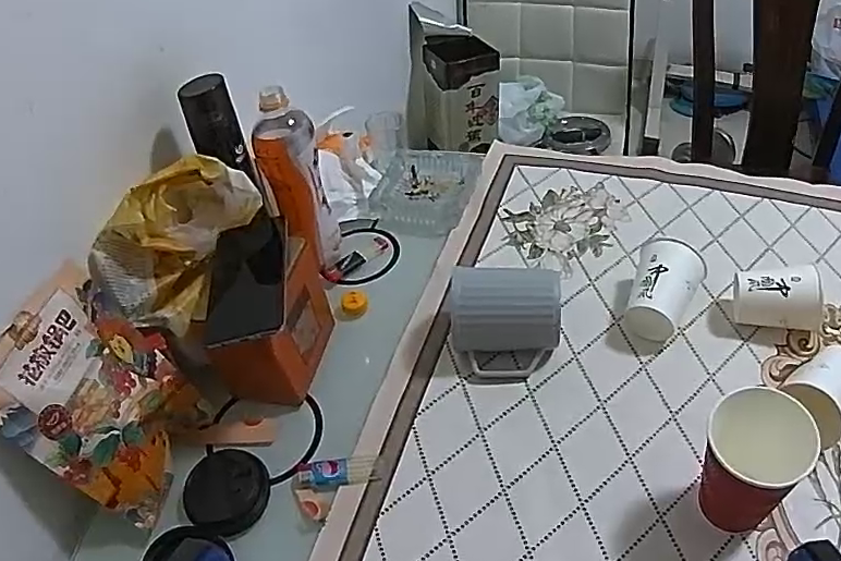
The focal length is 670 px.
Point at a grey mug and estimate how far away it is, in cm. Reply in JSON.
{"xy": [500, 311], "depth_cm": 62.1}
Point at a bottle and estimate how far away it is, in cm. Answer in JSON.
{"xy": [282, 143], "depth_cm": 63.8}
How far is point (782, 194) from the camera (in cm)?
83.6
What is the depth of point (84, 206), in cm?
53.5
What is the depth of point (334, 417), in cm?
64.0
